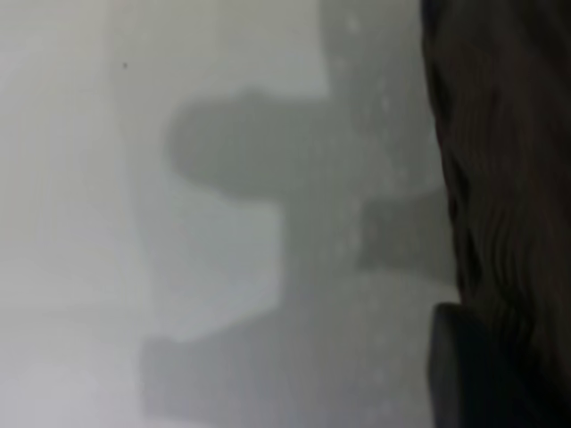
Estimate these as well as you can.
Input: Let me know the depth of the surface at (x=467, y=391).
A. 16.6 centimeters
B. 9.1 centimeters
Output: B
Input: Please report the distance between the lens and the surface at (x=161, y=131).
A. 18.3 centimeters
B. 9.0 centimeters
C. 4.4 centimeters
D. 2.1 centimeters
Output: A
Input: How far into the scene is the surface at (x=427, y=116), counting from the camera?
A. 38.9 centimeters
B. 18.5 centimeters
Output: B
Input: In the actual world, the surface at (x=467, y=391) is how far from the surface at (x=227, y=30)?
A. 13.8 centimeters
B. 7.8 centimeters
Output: A
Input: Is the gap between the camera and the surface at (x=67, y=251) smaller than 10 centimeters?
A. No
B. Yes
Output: A
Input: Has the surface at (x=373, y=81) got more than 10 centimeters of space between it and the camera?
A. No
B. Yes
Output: B
